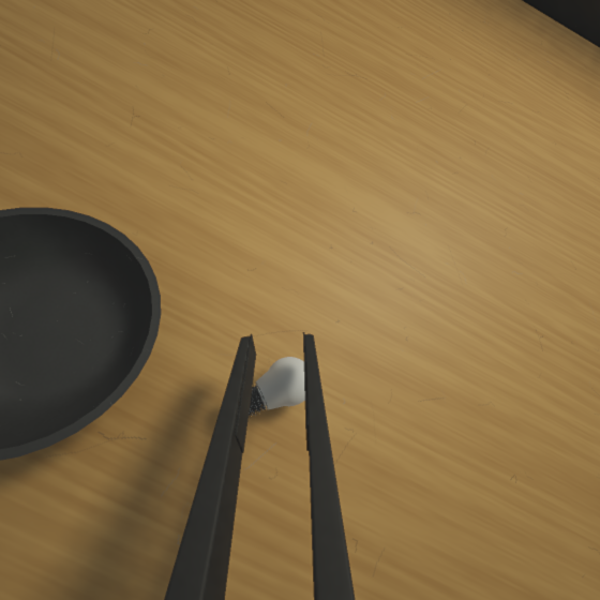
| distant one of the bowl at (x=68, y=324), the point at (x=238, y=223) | point at (x=238, y=223) |
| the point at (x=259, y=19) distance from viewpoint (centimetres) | 21 |
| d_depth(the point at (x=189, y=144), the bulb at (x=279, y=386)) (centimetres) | 5 |
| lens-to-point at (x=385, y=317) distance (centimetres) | 15 |
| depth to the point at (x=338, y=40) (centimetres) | 22 |
